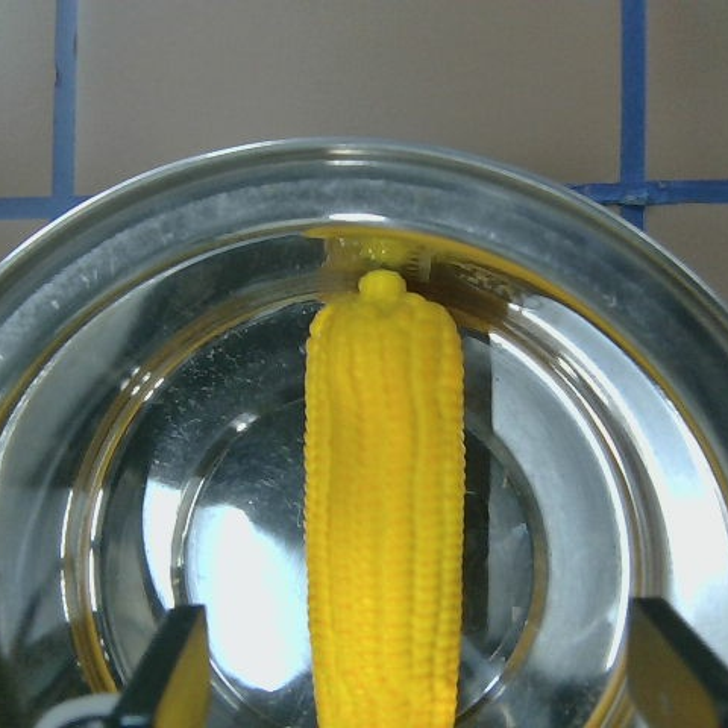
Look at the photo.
Question for the scene: gripper goes 3.4 cm ahead in its facing direction — is the corn near <382, 387> still beyond it?
Answer:
yep
In the wrist view, how should the gripper be shifted to sit in line with the corn near <382, 387>? In centimetres, please. Roughly is fine.
Answer:
1 to the left, 5 up
